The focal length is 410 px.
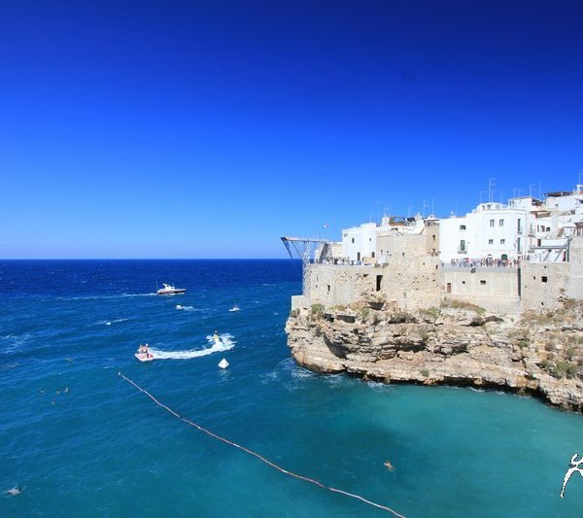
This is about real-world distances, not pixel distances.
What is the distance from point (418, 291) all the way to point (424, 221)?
16.6m

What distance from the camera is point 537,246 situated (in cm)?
4278

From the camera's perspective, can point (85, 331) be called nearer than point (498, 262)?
No

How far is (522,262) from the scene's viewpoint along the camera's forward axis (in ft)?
113

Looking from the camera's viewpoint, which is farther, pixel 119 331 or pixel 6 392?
pixel 119 331

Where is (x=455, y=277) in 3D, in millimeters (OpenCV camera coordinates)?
(15004, 1692, 37656)

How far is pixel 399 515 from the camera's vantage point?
20062mm

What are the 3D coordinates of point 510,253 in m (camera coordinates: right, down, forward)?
(22.90, -0.61, 42.94)

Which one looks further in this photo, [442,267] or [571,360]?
[442,267]

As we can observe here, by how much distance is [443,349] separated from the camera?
34.5m

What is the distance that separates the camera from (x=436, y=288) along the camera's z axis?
37.1m

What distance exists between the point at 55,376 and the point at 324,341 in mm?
26519

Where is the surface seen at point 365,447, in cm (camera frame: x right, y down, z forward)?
(474, 1202, 2620)

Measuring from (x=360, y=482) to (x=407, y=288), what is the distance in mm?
18532

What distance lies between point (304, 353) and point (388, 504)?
65.8 ft

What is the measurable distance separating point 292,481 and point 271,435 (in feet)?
17.3

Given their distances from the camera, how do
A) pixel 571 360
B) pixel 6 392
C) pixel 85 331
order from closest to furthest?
pixel 571 360 → pixel 6 392 → pixel 85 331

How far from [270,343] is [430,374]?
72.5ft

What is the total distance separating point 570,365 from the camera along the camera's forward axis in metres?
29.5

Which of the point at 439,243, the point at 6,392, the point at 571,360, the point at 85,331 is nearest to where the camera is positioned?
the point at 571,360

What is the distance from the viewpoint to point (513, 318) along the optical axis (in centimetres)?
3462

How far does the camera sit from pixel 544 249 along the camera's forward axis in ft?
132

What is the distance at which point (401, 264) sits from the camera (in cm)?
3694
